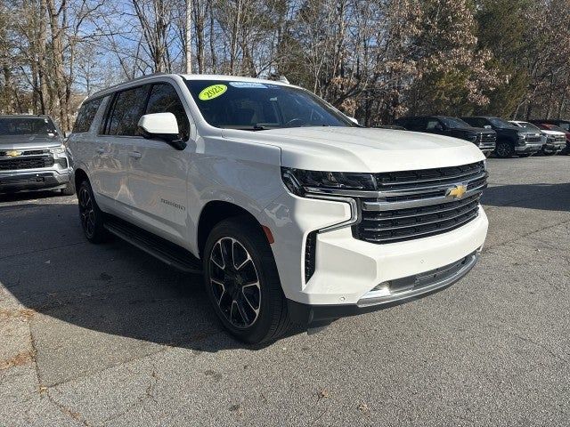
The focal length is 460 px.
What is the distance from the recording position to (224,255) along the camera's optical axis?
321 cm

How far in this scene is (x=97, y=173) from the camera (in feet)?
17.6

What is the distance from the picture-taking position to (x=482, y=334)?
11.2 ft

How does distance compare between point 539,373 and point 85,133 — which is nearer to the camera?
point 539,373

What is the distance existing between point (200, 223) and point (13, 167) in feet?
24.3

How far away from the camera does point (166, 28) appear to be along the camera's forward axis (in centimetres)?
1430

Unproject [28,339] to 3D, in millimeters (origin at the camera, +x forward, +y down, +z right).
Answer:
(3354, 924, -1877)

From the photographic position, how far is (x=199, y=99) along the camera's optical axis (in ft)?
12.3

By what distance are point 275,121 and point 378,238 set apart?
168 cm

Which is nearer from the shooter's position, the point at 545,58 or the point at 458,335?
the point at 458,335

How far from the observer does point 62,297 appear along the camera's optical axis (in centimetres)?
411

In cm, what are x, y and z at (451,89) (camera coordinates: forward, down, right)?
(2505, -680, 914)

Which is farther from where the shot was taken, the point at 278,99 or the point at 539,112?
the point at 539,112

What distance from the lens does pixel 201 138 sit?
341cm

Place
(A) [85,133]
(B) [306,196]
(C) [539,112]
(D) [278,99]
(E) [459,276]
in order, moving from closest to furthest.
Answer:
(B) [306,196] → (E) [459,276] → (D) [278,99] → (A) [85,133] → (C) [539,112]

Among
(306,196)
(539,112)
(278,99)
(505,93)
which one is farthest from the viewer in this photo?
(539,112)

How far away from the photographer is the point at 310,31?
60.8ft

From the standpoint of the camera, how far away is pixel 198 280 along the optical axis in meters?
4.60

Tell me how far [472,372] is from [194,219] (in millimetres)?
2183

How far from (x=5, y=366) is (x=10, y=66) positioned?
2121 cm

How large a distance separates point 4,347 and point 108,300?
93 cm

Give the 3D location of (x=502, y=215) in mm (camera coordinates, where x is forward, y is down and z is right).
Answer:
(7441, 36, 3542)

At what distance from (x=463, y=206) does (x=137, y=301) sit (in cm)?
280
